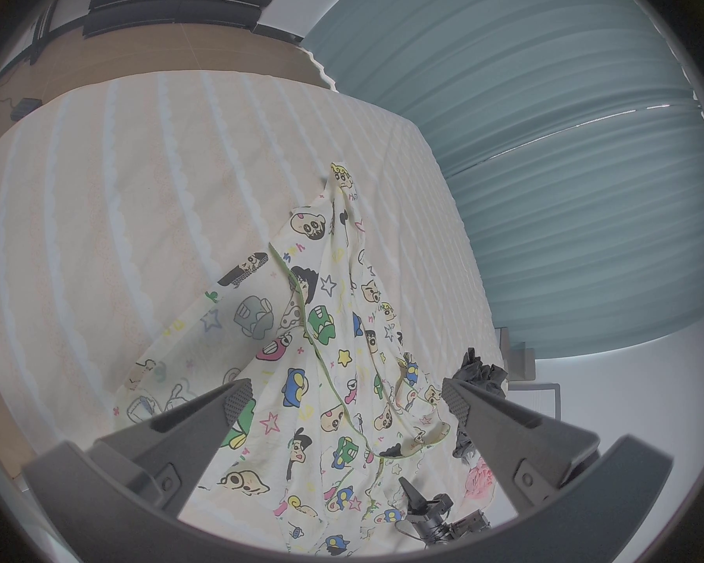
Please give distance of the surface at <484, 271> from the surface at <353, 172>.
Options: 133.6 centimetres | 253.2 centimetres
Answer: 133.6 centimetres
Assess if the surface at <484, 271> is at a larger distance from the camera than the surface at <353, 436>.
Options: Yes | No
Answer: Yes
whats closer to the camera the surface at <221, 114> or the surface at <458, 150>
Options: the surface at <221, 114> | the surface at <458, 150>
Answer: the surface at <221, 114>
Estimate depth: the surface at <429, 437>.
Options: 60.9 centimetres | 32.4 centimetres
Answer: 32.4 centimetres
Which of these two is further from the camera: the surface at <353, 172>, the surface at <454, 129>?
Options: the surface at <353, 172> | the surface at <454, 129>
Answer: the surface at <454, 129>
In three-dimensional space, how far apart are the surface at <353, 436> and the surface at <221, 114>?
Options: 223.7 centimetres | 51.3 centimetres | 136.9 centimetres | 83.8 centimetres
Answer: 51.3 centimetres
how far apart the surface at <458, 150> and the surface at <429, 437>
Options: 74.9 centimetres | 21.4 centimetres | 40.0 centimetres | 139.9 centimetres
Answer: 139.9 centimetres
